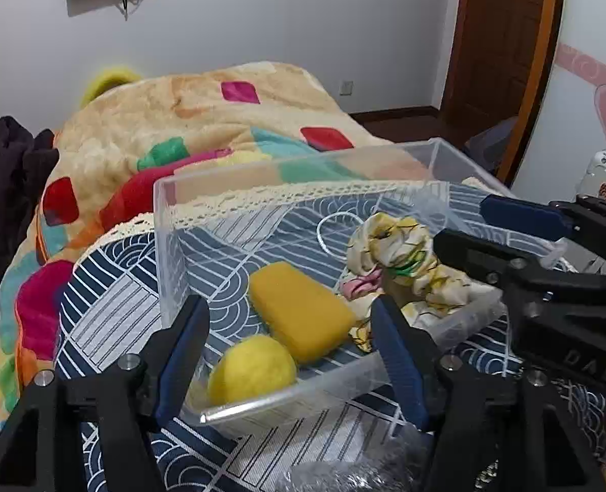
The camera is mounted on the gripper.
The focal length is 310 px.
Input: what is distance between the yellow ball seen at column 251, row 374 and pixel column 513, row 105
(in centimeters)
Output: 212.1 cm
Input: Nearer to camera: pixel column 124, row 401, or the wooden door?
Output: Pixel column 124, row 401
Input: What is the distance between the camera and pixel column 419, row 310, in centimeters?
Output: 17.1 cm
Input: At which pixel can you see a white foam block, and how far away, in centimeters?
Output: Not in this picture
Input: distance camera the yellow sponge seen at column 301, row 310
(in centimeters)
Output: 17.7 cm
